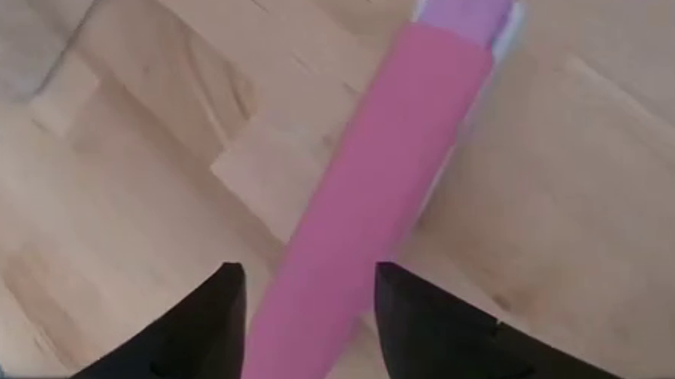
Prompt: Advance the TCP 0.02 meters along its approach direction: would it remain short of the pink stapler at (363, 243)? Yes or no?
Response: Yes.

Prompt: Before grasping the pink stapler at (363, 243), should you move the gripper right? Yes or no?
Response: Yes.

